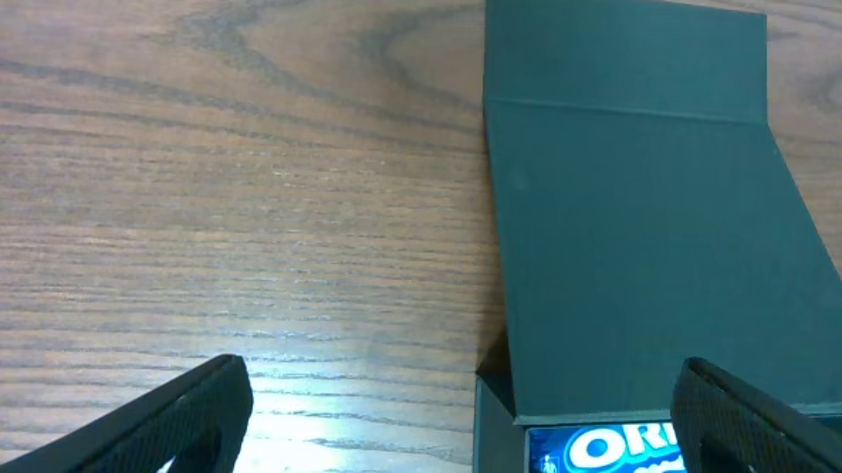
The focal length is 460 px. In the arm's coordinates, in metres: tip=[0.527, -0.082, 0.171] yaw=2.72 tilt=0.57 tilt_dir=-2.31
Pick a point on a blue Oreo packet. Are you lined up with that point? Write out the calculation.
Blue Oreo packet: at (622, 446)
Spot straight below the gripper: (396, 299)
Offset right in the image ≈ 0.119 m
Offset up in the image ≈ -0.075 m
Image right, in the arm's axes = (cos(yaw), sin(yaw)) = (cos(2.72), sin(2.72)) = (-0.912, 0.409)
Image up, in the arm's axes = (-sin(yaw), cos(yaw)) = (-0.409, -0.912)
Move = offset right × image right + offset up × image up = 0.119 × (-0.912, 0.409) + (-0.075) × (-0.409, -0.912) = (-0.078, 0.117) m
Goal = tip + move = (0.527, -0.082) + (-0.078, 0.117) = (0.449, 0.035) m
Length of the move = √((-0.078)² + 0.117²) = 0.141 m
Lined up (within 0.02 m)? 0.141 ≥ 0.02, so no
